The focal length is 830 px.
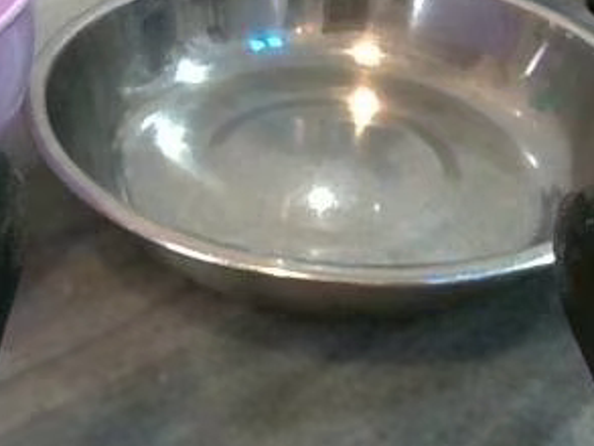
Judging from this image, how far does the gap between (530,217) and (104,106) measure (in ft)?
0.370

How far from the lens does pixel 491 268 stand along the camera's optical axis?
0.525 feet

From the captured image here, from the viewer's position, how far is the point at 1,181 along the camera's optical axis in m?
0.090

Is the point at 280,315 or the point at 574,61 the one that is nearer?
the point at 280,315

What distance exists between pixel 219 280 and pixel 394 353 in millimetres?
41

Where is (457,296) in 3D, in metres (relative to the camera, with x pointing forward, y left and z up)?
(0.169, -0.031, -0.014)

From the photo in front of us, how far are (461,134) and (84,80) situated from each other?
0.108m

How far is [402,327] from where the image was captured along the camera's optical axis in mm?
187

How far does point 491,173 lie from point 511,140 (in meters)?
0.016

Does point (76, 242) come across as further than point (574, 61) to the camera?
No

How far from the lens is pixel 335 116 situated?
24.6 cm

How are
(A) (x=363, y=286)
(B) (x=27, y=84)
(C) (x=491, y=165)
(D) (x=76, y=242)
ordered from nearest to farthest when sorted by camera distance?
(A) (x=363, y=286), (B) (x=27, y=84), (D) (x=76, y=242), (C) (x=491, y=165)

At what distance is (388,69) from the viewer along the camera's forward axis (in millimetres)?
259

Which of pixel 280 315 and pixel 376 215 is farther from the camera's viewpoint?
pixel 376 215

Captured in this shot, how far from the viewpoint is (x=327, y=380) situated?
0.176 metres

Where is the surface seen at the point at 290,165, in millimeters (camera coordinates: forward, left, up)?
(230, 2, 16)

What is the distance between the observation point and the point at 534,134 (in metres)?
0.238

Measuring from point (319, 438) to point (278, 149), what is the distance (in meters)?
0.094

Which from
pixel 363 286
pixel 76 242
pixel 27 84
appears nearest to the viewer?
pixel 363 286

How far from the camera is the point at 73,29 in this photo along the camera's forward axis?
0.703 ft

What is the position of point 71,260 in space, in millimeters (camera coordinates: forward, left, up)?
(198, 54, -9)

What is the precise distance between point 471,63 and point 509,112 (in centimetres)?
2.1

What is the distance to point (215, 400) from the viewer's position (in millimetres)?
170
